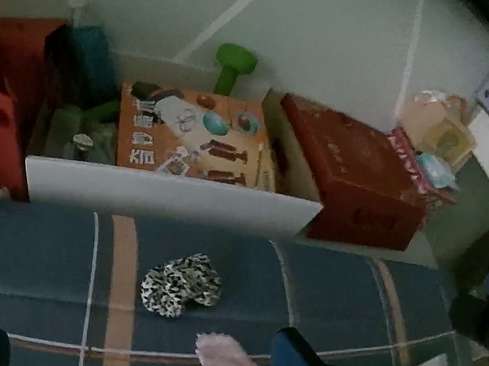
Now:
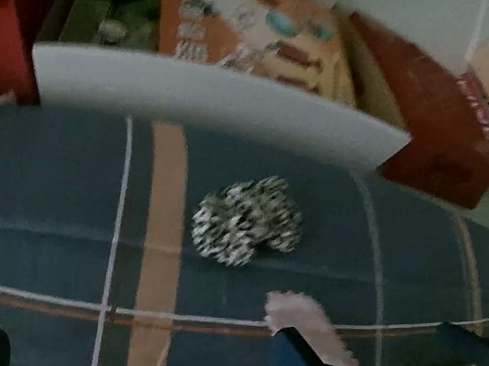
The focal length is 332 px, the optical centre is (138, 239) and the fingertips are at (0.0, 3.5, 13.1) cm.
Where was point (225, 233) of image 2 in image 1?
[163, 295]
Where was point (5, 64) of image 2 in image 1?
[3, 168]
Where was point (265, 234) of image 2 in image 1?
[190, 294]
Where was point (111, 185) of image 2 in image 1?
[84, 263]
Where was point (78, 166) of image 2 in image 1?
[61, 250]
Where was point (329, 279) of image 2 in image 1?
[245, 322]
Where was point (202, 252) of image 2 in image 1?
[148, 308]
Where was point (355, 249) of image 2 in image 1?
[270, 299]
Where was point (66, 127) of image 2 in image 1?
[50, 220]
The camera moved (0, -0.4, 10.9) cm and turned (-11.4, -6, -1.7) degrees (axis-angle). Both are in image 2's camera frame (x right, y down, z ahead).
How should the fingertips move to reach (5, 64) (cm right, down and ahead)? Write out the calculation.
In image 1: (3, 168)
Lens distortion: too large to triangulate
Depth by eye ≈ 25.7 cm
Right of the camera ≈ -12.3 cm
Down from the camera ≈ -16.1 cm
From the fingertips = (right, down, depth) - fingertips = (-12.3, -16.1, 25.7) - (0.0, 3.5, 13.1) = (-12.3, -19.6, 12.6) cm
Between the fingers? no
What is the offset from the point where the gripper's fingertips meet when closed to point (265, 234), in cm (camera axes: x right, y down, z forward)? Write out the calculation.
In image 1: (190, 294)
Lens distortion: too large to triangulate
Depth by eye ≈ 20.8 cm
Right of the camera ≈ 8.4 cm
Down from the camera ≈ -0.3 cm
From the fingertips = (right, down, depth) - fingertips = (8.4, -0.3, 20.8) - (0.0, 3.5, 13.1) = (8.4, -3.8, 7.7) cm
Between the fingers? no
